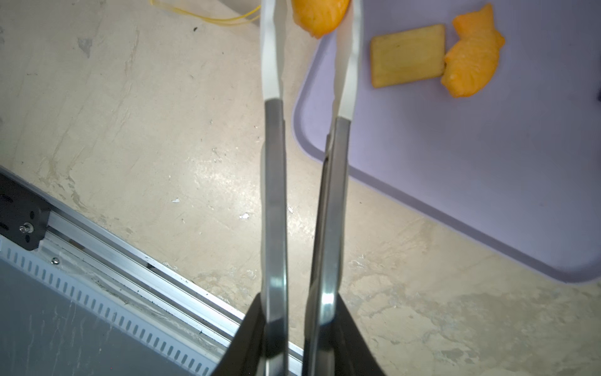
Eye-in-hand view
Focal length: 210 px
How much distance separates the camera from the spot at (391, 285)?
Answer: ~231 millimeters
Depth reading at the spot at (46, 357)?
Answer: ~329 millimeters
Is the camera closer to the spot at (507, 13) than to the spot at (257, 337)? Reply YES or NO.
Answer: NO
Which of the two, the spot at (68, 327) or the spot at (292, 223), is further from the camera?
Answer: The spot at (68, 327)
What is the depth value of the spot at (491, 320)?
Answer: ~226 millimeters
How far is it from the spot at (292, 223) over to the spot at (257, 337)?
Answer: ~160 millimeters
